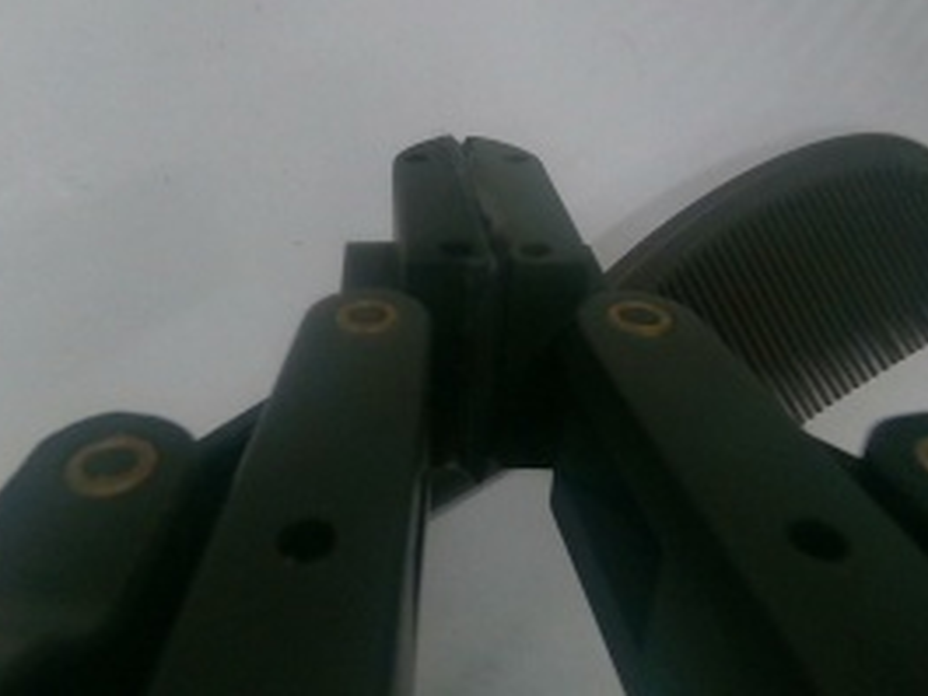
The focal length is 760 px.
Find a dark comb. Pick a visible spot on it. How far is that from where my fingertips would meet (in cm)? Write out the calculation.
Where the fingertips would meet: pixel (443, 243), depth: about 10.8 cm
Dark comb: pixel (835, 260), depth: about 16.2 cm
Ahead = object depth - fingertip depth = 16.2 - 10.8 = 5.4 cm
Right of the fingertips: about 8.6 cm
Down from the fingertips: about 0.1 cm
Total distance = sqrt(ahead^2 + right^2 + down^2) = sqrt(5.4^2 + 8.6^2 + 0.1^2) = 10.2 cm
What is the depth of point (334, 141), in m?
0.16
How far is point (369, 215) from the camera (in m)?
0.16
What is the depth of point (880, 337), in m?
0.16
